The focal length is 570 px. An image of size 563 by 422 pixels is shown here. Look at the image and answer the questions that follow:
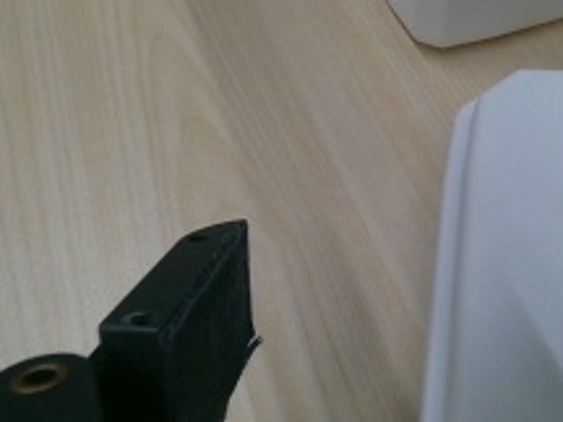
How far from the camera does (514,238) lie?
0.127m

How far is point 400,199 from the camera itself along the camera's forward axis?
0.168 m

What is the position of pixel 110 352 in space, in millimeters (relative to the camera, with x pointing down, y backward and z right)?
(17, -69, -19)

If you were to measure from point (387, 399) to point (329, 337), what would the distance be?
0.022 metres

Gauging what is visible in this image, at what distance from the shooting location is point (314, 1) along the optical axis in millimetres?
216

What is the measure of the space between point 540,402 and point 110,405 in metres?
0.084

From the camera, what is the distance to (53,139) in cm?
20.1

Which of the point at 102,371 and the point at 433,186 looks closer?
the point at 102,371

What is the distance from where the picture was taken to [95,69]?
0.215m

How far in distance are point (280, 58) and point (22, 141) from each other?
0.297ft

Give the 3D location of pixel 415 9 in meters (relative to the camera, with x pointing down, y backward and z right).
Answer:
(-0.065, -0.179, 0.044)

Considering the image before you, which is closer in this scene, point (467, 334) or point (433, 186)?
point (467, 334)

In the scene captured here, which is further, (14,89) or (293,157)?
(14,89)

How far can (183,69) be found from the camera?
0.209m

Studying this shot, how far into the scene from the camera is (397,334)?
0.148m

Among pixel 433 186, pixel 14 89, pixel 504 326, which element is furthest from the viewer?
pixel 14 89

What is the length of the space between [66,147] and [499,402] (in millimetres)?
156

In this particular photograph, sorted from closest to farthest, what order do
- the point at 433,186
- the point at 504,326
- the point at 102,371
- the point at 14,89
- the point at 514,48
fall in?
the point at 102,371, the point at 504,326, the point at 433,186, the point at 514,48, the point at 14,89

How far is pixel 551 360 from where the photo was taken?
11.2 centimetres

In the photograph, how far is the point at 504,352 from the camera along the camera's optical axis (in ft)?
0.378

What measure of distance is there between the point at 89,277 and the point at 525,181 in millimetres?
124

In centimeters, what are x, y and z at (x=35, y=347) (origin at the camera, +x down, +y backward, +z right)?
(3.7, -16.4, -6.6)

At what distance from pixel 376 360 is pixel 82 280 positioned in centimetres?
8.8
